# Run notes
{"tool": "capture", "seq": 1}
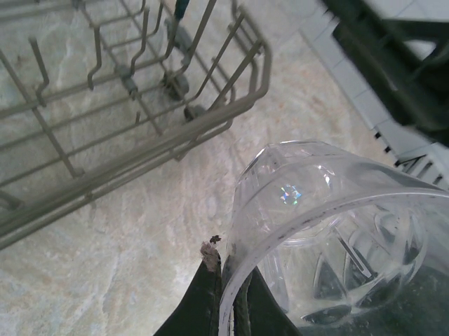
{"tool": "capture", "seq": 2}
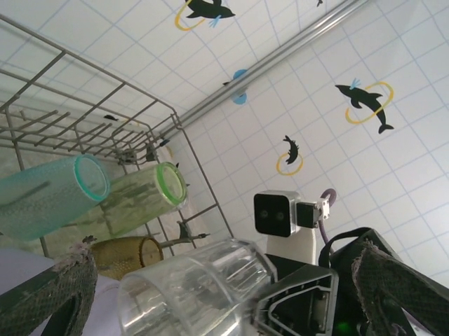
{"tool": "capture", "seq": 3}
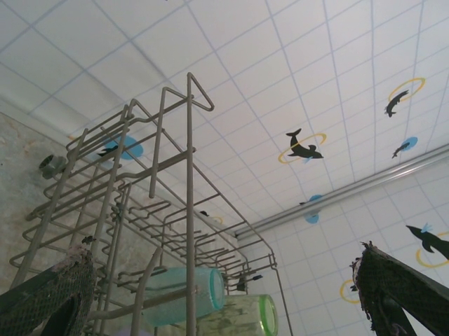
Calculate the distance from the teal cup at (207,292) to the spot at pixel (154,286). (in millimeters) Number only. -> 88
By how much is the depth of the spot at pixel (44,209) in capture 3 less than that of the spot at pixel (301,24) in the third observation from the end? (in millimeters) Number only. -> 112
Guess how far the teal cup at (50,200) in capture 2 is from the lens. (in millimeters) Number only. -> 281
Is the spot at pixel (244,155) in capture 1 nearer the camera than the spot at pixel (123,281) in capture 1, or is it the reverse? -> spot at pixel (123,281) in capture 1
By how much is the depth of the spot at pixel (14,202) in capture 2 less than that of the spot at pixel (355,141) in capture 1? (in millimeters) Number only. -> 146
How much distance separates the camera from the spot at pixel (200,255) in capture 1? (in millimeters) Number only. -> 293
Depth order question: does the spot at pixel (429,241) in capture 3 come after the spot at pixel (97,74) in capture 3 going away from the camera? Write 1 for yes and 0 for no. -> 1
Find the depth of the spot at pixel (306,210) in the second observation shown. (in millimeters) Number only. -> 257
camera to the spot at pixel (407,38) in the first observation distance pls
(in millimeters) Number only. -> 169
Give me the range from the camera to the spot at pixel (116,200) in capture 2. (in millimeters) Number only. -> 367
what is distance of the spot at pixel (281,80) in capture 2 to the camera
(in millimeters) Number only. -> 818
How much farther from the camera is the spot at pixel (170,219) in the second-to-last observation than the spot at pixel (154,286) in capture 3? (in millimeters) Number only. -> 265
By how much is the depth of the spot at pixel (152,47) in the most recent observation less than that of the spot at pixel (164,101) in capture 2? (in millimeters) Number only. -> 377
